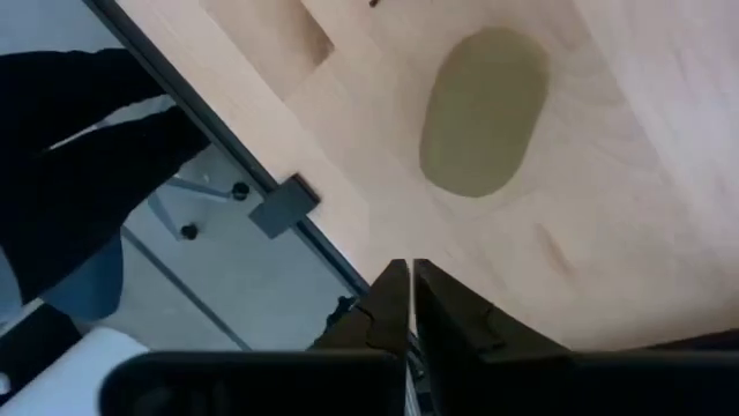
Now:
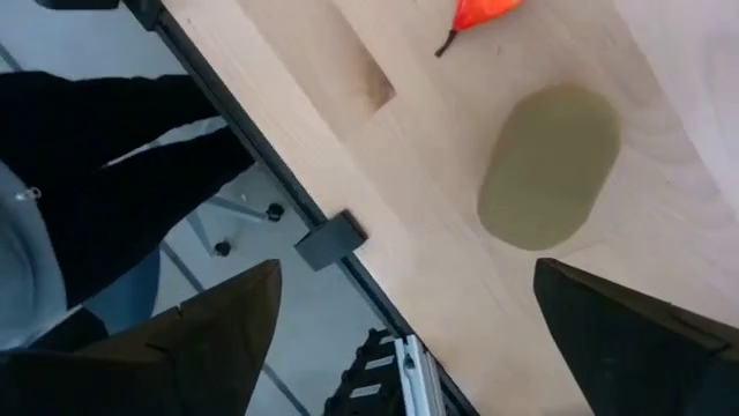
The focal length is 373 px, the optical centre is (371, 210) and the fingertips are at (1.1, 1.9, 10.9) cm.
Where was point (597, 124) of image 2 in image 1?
[525, 66]
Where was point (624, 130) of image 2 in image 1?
[552, 71]
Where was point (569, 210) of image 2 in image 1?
[503, 154]
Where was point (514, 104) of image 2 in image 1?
[448, 50]
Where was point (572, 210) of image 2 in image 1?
[505, 153]
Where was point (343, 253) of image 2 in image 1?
[297, 218]
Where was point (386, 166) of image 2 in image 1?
[331, 126]
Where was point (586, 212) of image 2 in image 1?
[520, 155]
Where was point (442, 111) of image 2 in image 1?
[381, 64]
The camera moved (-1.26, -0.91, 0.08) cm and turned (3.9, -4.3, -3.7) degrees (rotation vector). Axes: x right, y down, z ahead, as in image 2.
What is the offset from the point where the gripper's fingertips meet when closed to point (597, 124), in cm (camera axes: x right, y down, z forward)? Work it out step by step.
In image 1: (525, 66)
Lens distortion: small
Without the rotation = (525, 66) rotated by (-3.9, 4.3, 3.7) degrees = (563, 101)
Disparity in x = 563 - 597 = -34 px
Pixels from centre = 563 - 371 = 192 px
Depth = (focal length * move right - pixels from centre * move ahead) / disparity = (373 * (-1.26) - 192 * 0.08) / (-34) = (-469.98 - 15.36) / (-34) = -485.34 / (-34) = 14.3 cm
Right of the camera = (x - centre x) * depth / focal length = (597 - 371) * 14.3 / 373 = 8.7 cm
Down from the camera = (y - centre y) * depth / focal length = (124 - 210) * 14.3 / 373 = -3.3 cm
Offset = (right, down, depth) - fingertips = (8.7, -3.3, 14.3) - (1.1, 1.9, 10.9) = (7.6, -5.2, 3.4) cm
Is that point where the fingertips would close? no
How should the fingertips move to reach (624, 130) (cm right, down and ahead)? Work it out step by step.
In image 1: (552, 71)
Lens distortion: small
Without the rotation = (552, 71) rotated by (-3.9, 4.3, 3.7) degrees = (592, 107)
Disparity in x = 592 - 624 = -32 px
Pixels from centre = 592 - 371 = 221 px
Depth = (focal length * move right - pixels from centre * move ahead) / disparity = (373 * (-1.26) - 221 * 0.08) / (-32) = (-469.98 - 17.68) / (-32) = -487.66 / (-32) = 15.2 cm
Right of the camera = (x - centre x) * depth / focal length = (624 - 371) * 15.2 / 373 = 10.3 cm
Down from the camera = (y - centre y) * depth / focal length = (130 - 210) * 15.2 / 373 = -3.3 cm
Offset = (right, down, depth) - fingertips = (10.3, -3.3, 15.2) - (1.1, 1.9, 10.9) = (9.2, -5.2, 4.3) cm
Is that point where the fingertips would close? no
